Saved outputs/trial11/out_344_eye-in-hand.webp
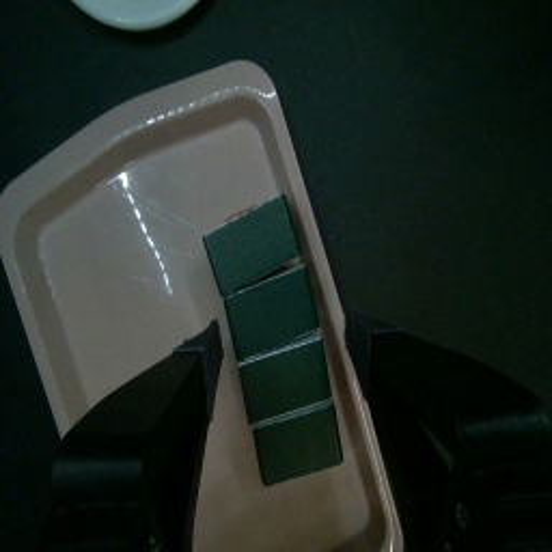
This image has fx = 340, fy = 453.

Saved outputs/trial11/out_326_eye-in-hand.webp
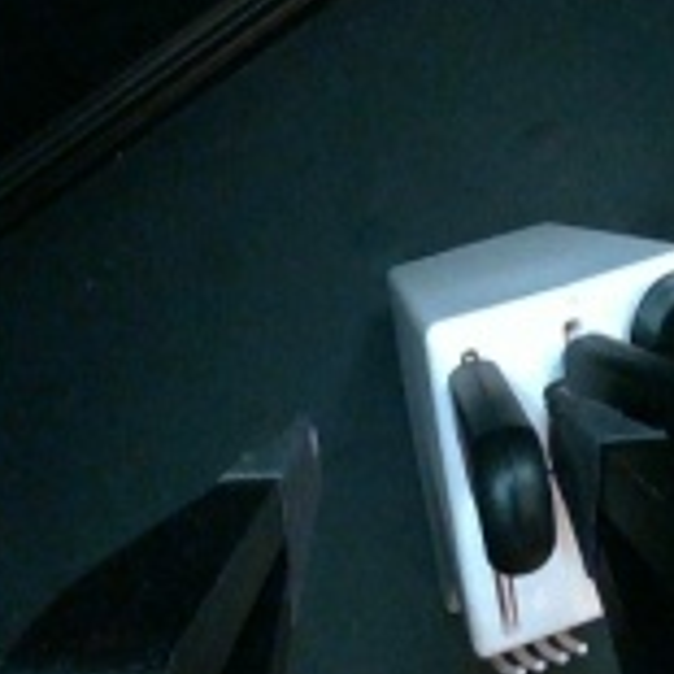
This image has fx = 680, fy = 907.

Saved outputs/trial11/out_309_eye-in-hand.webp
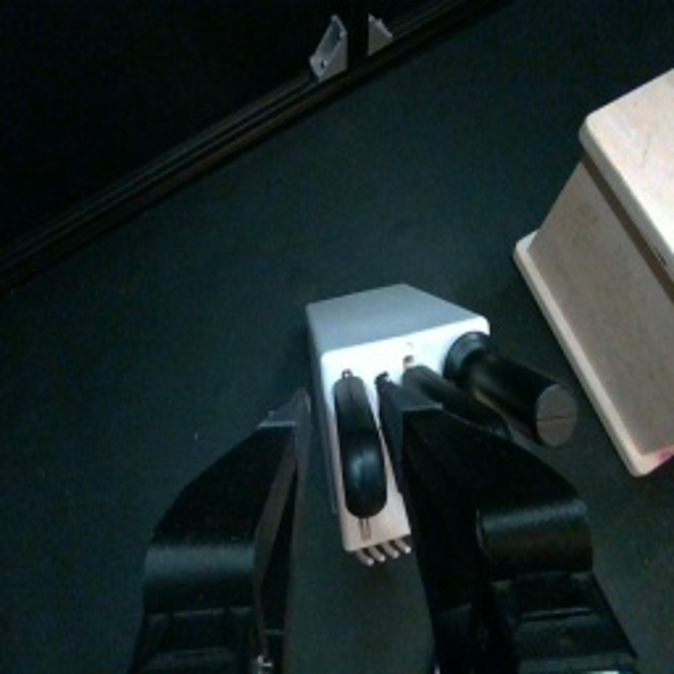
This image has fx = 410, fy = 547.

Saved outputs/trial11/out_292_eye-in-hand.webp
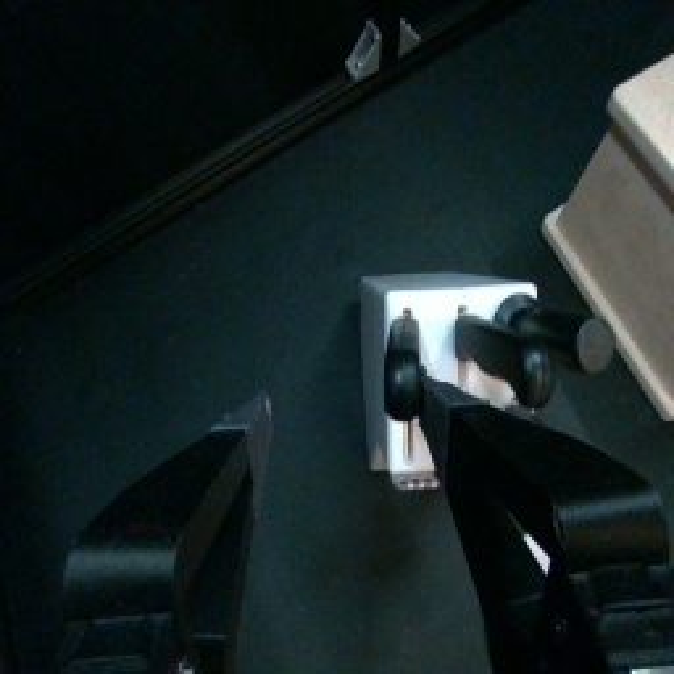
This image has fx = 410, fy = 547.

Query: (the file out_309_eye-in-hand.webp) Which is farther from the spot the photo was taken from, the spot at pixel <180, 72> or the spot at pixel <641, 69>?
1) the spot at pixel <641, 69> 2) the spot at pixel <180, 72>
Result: 1
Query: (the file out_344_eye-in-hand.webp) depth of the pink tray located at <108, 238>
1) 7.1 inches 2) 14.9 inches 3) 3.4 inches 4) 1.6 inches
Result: 1
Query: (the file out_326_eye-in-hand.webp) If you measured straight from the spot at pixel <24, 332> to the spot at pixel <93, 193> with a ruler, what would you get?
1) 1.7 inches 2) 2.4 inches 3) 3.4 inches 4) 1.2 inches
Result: 2
